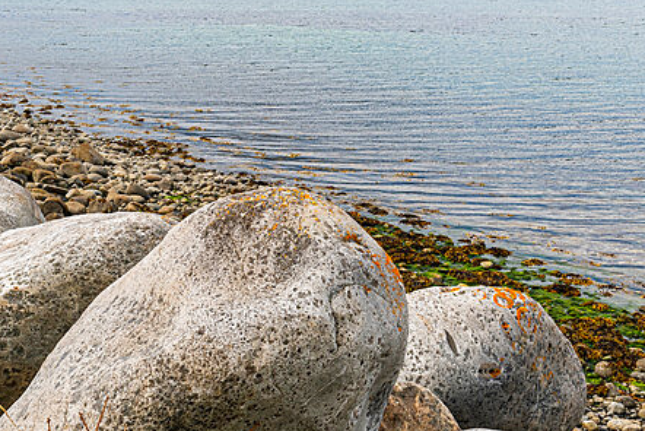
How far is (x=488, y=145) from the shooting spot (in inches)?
917

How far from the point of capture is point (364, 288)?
15.8 ft

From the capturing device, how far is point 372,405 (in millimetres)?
5117

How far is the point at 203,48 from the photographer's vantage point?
4575 centimetres

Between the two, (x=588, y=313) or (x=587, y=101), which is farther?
(x=587, y=101)

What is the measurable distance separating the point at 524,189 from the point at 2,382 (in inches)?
568

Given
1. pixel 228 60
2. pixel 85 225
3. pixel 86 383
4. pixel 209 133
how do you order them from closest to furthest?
pixel 86 383
pixel 85 225
pixel 209 133
pixel 228 60

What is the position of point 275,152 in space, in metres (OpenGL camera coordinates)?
(-1.10, 1.46, -22.26)

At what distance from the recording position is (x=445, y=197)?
18.4 m

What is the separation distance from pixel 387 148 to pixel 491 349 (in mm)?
15597

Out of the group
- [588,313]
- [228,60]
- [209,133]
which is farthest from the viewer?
[228,60]

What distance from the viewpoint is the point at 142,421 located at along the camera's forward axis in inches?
183

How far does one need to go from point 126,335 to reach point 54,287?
1.38 metres

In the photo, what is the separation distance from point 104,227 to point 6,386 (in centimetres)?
117

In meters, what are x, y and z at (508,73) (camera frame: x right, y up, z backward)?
(7.20, 5.51, -37.33)

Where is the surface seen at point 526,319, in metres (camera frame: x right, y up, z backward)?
(1.56, -0.78, -7.65)

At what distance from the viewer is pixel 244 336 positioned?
15.1ft

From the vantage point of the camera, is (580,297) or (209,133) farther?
(209,133)

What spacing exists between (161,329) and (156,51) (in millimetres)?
41418

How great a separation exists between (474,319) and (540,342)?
2.05 ft

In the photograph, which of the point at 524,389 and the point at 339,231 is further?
the point at 524,389

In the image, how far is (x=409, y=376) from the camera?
23.8 feet

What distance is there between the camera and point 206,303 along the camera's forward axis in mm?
4796
